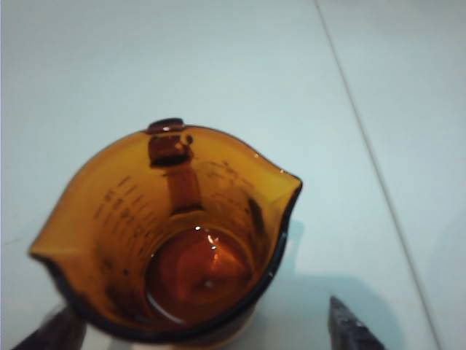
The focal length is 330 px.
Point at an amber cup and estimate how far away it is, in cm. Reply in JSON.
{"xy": [175, 233], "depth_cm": 14.4}
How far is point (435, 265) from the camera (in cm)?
13.7
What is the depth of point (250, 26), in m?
0.228
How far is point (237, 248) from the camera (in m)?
0.141
